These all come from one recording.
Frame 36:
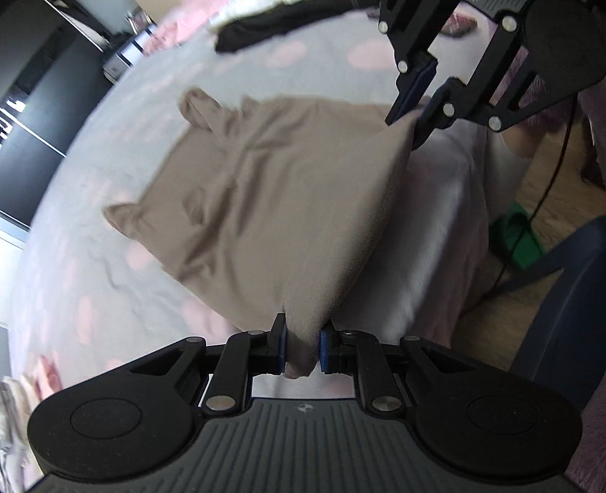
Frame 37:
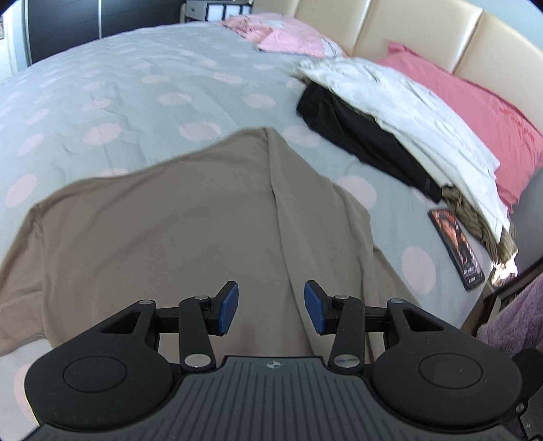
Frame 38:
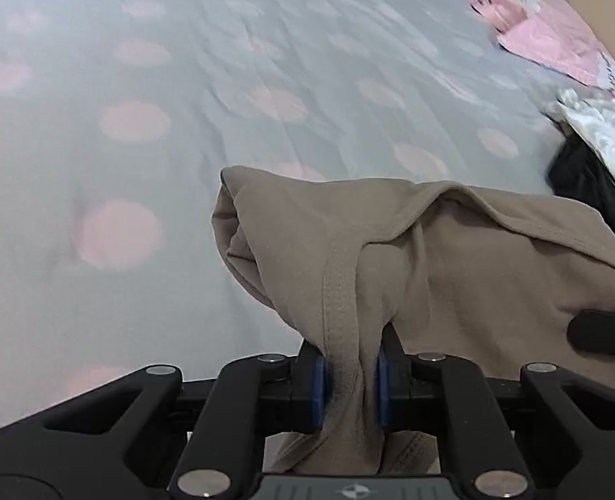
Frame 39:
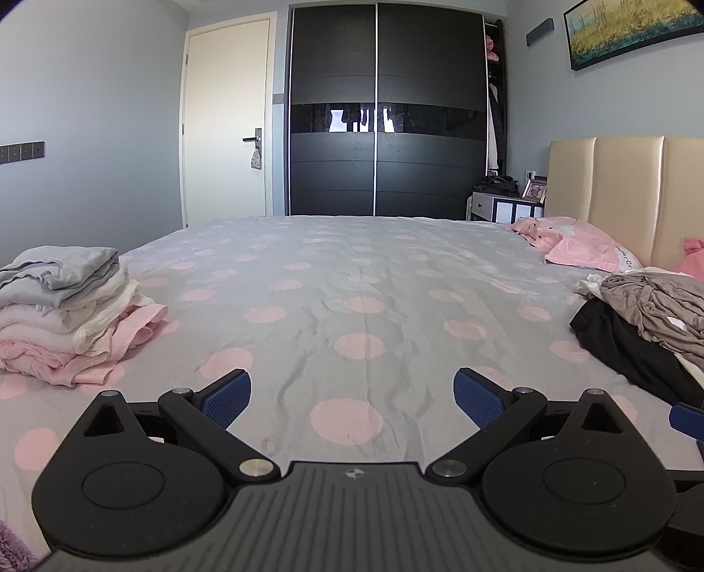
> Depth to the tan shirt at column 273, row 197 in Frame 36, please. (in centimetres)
22.9
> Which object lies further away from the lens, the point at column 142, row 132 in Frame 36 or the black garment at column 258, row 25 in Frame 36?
point at column 142, row 132 in Frame 36
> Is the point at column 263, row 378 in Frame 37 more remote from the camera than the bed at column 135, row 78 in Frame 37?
no
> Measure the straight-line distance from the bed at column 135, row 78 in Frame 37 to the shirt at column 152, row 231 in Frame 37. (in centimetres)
52.3
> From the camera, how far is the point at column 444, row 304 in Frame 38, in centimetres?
16.1
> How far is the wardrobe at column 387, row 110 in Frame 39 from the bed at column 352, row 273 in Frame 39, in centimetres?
209.3
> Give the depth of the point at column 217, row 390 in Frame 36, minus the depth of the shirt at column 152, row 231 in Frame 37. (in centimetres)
-20.0
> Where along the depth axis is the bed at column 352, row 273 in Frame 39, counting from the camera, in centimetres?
77.9
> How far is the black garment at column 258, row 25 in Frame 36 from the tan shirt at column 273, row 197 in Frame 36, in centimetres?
43.6
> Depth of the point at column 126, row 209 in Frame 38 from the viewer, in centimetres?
40.8
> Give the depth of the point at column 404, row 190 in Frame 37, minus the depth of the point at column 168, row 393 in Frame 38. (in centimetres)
32.0
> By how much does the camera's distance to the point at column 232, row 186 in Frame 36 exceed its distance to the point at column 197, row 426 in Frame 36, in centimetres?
19.8
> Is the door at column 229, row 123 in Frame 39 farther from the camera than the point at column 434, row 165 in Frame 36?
yes
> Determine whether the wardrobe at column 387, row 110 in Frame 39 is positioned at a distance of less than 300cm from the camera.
yes
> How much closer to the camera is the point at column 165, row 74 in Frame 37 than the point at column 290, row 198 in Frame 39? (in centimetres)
207.1
